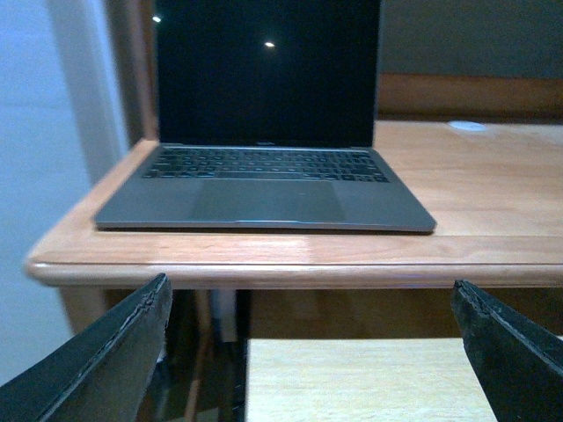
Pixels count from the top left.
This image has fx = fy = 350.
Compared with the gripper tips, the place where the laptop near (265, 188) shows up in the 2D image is higher.
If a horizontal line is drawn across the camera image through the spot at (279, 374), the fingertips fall above it.
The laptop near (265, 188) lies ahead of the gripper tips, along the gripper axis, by 25.8 centimeters.
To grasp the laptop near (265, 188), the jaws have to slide left.
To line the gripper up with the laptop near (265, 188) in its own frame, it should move 2.5 centimeters to the left and 9.1 centimeters down.
